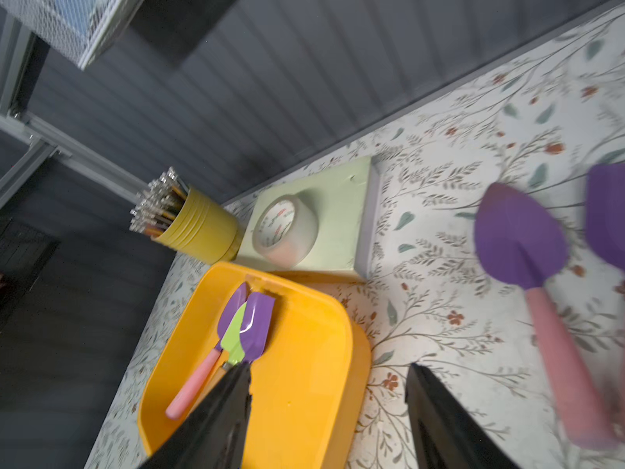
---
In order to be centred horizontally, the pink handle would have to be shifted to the left.
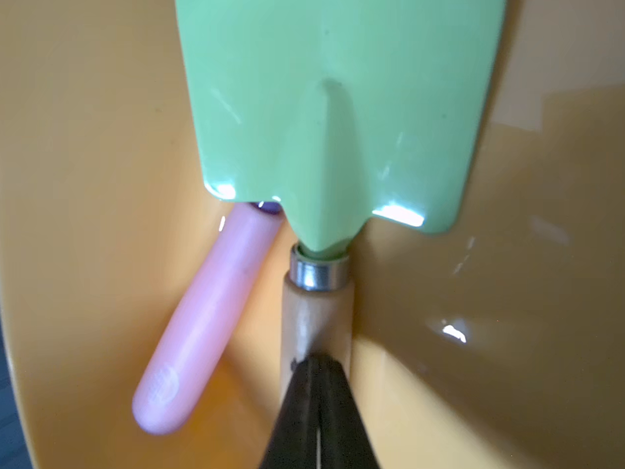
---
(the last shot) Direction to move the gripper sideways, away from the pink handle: right.
